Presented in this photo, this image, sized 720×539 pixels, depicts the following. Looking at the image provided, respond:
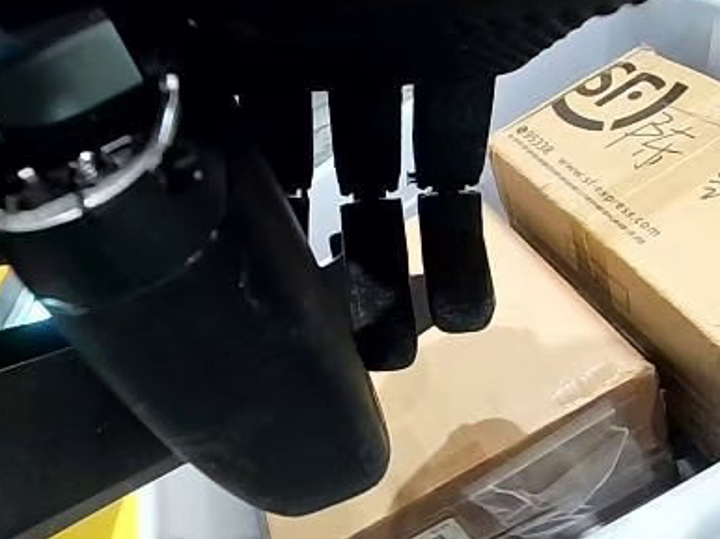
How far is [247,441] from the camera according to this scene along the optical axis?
0.280 ft

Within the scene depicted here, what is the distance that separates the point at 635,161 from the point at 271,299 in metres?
0.391

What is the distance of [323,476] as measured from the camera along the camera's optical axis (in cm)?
9.8

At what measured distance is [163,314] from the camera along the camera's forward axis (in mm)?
66

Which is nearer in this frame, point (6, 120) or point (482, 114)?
point (6, 120)

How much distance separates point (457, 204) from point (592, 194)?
304 mm

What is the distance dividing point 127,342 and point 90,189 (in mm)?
20

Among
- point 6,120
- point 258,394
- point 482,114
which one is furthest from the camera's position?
point 482,114

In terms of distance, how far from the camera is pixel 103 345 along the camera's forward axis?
0.067 meters

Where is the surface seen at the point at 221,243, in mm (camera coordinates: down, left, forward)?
(-3, 17, 66)

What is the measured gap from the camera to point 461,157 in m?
0.130

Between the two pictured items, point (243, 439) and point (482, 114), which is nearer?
point (243, 439)

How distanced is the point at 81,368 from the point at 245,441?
0.137ft

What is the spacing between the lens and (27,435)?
0.103m

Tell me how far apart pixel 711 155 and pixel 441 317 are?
1.077ft

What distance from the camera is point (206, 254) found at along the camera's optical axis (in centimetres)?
6.6

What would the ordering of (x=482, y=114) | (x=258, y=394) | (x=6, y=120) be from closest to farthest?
1. (x=6, y=120)
2. (x=258, y=394)
3. (x=482, y=114)

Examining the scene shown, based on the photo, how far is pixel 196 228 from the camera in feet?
0.210

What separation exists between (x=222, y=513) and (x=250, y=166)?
0.445m

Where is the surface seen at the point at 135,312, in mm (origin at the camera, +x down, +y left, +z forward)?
(5, 27, 65)

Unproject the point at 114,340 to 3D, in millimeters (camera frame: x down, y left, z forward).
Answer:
(9, 31, 67)

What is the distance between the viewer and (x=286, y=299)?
0.076m
